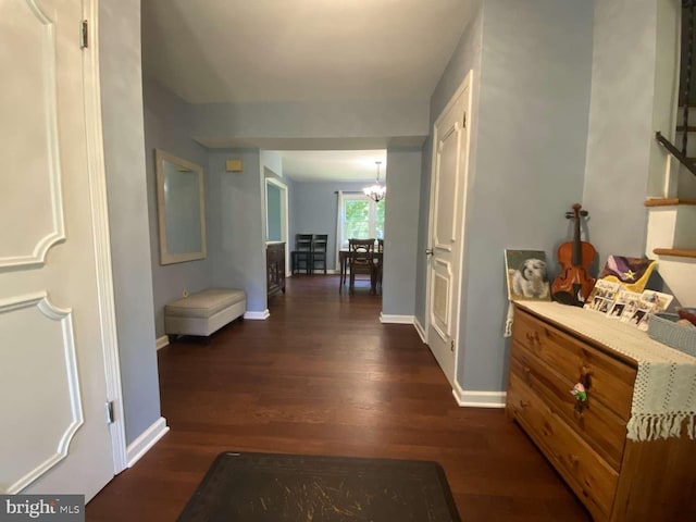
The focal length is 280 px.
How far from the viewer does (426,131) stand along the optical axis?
8.79 ft

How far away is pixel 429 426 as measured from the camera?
5.00 feet

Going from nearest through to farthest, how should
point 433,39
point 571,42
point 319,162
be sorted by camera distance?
1. point 571,42
2. point 433,39
3. point 319,162

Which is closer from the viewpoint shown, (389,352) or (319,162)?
(389,352)

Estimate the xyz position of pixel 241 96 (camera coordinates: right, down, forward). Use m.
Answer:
(-1.01, -1.58, 2.65)

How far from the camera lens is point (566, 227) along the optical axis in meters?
1.61

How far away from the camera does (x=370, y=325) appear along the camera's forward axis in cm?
315

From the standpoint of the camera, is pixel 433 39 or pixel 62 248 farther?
pixel 433 39

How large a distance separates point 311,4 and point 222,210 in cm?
224

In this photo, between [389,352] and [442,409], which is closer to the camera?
[442,409]

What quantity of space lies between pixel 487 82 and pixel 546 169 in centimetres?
59

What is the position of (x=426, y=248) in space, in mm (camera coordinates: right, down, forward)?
(777, -123, 2729)

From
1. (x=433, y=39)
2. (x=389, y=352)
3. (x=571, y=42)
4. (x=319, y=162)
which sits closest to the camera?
(x=571, y=42)

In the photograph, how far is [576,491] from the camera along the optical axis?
41.6 inches

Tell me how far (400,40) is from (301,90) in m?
1.02

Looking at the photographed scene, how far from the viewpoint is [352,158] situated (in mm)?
4859

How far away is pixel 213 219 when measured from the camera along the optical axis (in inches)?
127

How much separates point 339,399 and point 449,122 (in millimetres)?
2091

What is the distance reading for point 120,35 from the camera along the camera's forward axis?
1170mm

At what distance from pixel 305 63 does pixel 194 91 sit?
1.18 meters

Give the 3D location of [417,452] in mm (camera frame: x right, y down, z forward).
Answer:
(335, 930, 1342)

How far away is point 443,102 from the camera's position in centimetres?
223

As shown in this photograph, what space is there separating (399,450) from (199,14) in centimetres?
269
